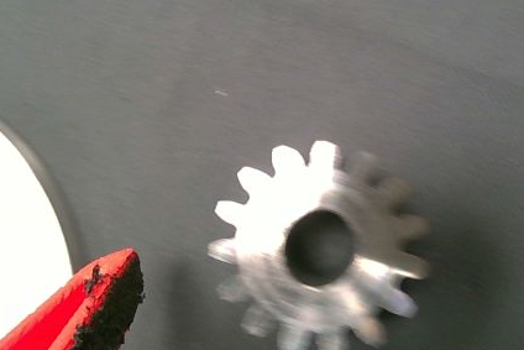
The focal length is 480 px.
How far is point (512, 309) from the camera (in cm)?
11.6
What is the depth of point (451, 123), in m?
0.121
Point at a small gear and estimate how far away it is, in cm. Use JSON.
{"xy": [303, 189], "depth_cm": 10.6}
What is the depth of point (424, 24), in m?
0.124
